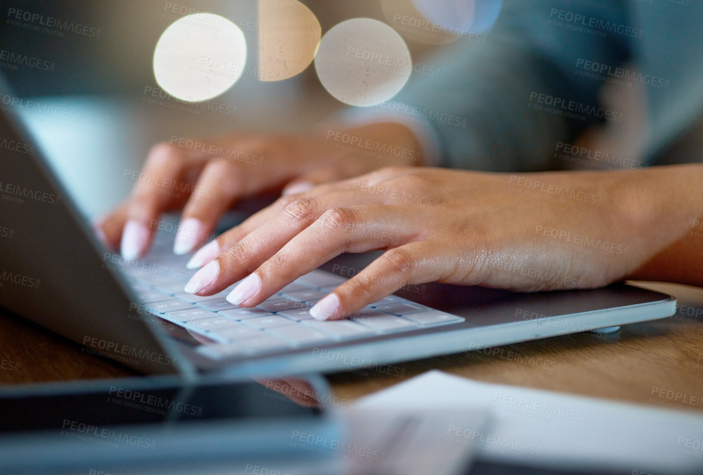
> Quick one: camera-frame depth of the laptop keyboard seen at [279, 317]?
0.40 m
